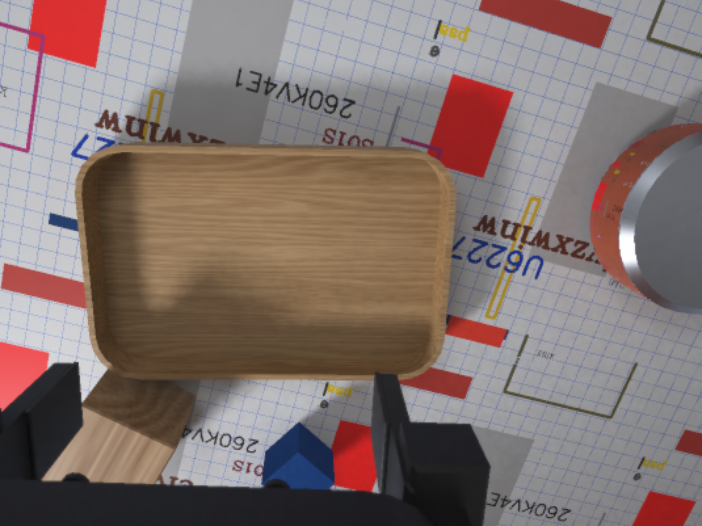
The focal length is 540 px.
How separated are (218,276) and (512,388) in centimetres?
16.8

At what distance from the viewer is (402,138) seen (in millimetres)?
253

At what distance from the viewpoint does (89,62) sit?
0.763 ft

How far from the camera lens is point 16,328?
266 mm

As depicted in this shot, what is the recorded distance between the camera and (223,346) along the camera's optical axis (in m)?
0.274

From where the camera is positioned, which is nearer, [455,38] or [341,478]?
[455,38]

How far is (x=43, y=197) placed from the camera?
248mm

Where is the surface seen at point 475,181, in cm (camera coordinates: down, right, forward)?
(-4.0, 6.0, 26.2)

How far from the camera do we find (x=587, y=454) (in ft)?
1.028

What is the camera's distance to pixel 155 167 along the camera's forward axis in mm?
245

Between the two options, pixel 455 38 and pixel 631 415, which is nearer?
pixel 455 38

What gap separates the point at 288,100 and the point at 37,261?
14.6cm

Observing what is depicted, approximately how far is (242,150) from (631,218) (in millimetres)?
171

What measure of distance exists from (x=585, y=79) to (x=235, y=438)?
254mm

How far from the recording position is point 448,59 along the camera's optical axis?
0.802 feet

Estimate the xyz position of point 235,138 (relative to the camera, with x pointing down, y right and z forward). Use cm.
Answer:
(-5.8, -5.4, 24.7)
